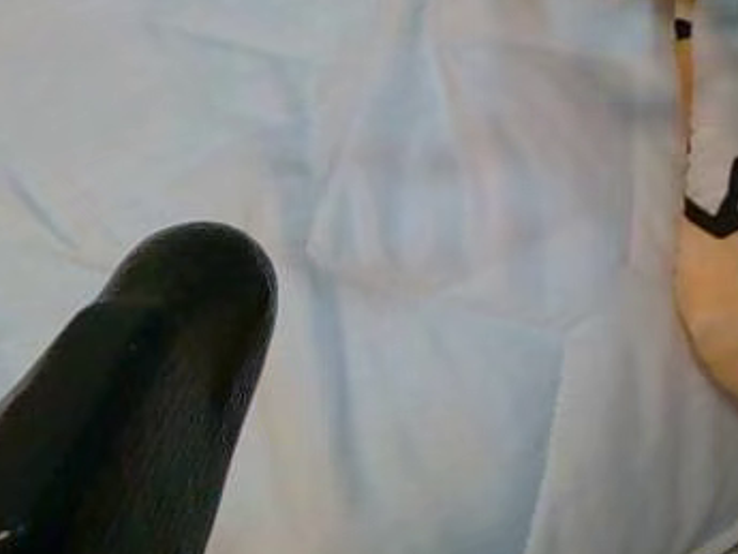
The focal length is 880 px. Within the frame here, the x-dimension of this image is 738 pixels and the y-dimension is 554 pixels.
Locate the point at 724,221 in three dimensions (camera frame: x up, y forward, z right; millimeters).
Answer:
(18, 269, 115)

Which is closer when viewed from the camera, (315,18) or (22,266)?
(22,266)

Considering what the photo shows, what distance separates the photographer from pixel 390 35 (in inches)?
13.45

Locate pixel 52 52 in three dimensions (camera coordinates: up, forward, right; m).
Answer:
(0.087, 0.342, -0.121)

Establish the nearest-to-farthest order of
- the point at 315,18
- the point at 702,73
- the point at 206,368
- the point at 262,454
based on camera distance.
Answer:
the point at 206,368
the point at 262,454
the point at 702,73
the point at 315,18

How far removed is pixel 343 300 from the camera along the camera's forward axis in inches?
10.94

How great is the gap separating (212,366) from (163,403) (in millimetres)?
12

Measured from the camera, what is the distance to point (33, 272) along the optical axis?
0.28 metres

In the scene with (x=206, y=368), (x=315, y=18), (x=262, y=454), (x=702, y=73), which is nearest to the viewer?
(x=206, y=368)

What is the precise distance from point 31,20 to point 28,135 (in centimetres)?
6.5

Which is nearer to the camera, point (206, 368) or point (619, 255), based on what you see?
point (206, 368)

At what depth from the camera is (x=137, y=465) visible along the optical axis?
0.232 ft

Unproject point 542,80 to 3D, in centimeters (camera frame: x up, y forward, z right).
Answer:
(7.6, 32.3, 6.6)

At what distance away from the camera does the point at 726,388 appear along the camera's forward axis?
27.2cm

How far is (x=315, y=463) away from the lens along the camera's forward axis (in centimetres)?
25.6

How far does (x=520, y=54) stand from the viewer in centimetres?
33.2

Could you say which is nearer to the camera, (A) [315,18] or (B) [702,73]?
(B) [702,73]

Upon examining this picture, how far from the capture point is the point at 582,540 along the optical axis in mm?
267

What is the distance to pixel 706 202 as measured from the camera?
0.28 meters

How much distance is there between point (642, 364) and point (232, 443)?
0.20m

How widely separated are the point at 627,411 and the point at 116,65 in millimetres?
226

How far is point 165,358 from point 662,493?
23.6 centimetres

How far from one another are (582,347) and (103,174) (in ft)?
0.56
